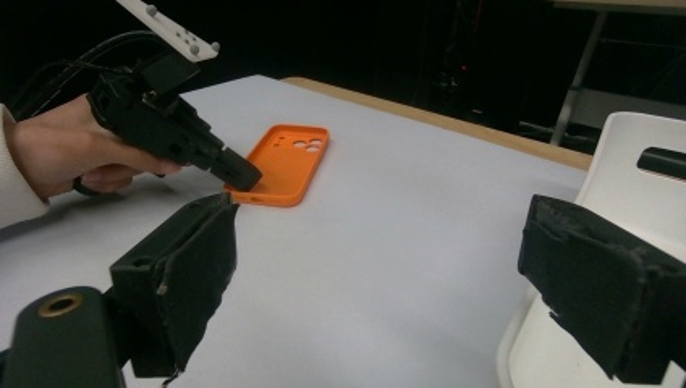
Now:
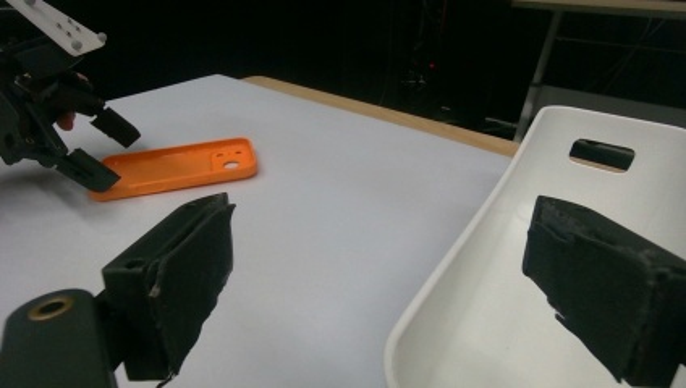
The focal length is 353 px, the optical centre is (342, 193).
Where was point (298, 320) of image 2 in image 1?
[357, 324]
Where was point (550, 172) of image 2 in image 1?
[615, 181]
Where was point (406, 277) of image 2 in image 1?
[464, 285]
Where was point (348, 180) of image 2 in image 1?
[396, 183]
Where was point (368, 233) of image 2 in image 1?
[420, 238]
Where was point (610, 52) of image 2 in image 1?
[659, 54]
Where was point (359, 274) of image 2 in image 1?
[416, 279]
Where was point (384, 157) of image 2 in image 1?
[430, 161]
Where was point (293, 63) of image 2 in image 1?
[325, 64]
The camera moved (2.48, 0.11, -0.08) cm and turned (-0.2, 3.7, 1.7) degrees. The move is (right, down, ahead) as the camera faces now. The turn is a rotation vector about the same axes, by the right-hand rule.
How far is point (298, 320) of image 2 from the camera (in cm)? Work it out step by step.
In image 1: (357, 324)
Lens distortion: small
Without the rotation = (357, 324) rotated by (0.2, -3.7, -1.7) degrees = (338, 322)
Disparity in x = 338 - 298 = 40 px
Pixels from centre = 338 - 342 = -4 px
Depth = (focal length * move right - pixels from centre * move ahead) / disparity = (353 * 2.48 - (-4) * (-0.08)) / 40 = (875.44 - 0.32) / 40 = 875.12 / 40 = 21.9 cm
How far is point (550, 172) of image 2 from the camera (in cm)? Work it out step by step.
In image 1: (615, 181)
Lens distortion: small
Without the rotation = (615, 181) rotated by (0.2, -3.7, -1.7) degrees = (580, 173)
Disparity in x = 580 - 550 = 30 px
Pixels from centre = 580 - 342 = 238 px
Depth = (focal length * move right - pixels from centre * move ahead) / disparity = (353 * 2.48 - 238 * (-0.08)) / 30 = (875.44 - (-19.04)) / 30 = 894.48 / 30 = 29.8 cm
